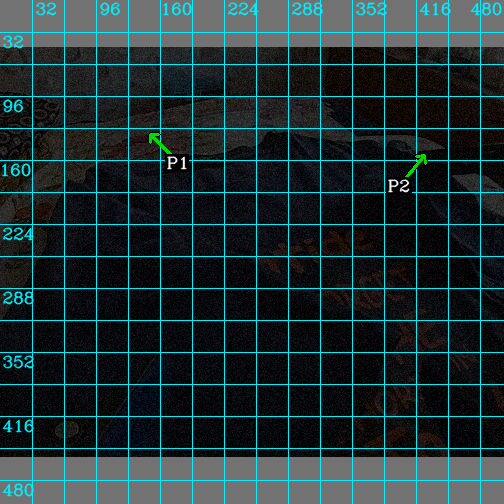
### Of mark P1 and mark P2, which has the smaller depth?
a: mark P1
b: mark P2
b

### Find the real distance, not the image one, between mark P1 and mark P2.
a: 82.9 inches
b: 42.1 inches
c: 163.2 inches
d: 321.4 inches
b

